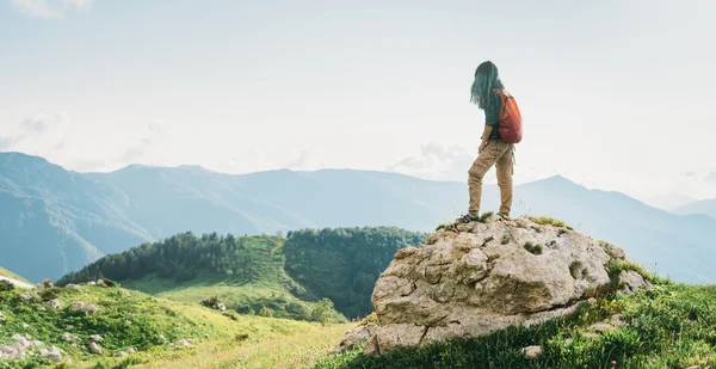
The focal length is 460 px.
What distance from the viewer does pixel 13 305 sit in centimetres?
2741

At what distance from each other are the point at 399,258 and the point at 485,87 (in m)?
5.71

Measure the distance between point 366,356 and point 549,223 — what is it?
22.9 feet

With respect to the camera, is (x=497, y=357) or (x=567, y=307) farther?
(x=567, y=307)

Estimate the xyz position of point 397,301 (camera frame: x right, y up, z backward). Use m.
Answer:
(1.10, -3.22, -12.72)

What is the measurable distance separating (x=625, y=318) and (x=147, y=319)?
29.7m

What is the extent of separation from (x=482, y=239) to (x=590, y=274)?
9.57 ft

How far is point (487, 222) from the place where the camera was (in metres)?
13.8

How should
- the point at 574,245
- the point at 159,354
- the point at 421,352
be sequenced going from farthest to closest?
1. the point at 159,354
2. the point at 574,245
3. the point at 421,352

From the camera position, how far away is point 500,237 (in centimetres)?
1285

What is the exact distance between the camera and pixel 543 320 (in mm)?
10844

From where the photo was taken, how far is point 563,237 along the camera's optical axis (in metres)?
13.5

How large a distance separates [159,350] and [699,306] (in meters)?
26.4

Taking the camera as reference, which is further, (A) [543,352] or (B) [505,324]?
(B) [505,324]

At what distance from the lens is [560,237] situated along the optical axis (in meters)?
13.4

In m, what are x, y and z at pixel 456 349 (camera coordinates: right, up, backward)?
(2.22, -3.72, -10.44)

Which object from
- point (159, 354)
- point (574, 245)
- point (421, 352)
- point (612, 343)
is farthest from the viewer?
point (159, 354)

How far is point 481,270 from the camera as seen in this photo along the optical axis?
38.9 ft

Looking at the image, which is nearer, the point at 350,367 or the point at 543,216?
the point at 350,367

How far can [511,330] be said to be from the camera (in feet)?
35.1

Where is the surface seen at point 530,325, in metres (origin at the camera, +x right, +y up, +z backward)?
(4.02, -3.28, -10.77)

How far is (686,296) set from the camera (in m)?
11.4

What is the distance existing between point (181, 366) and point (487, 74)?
16.9m
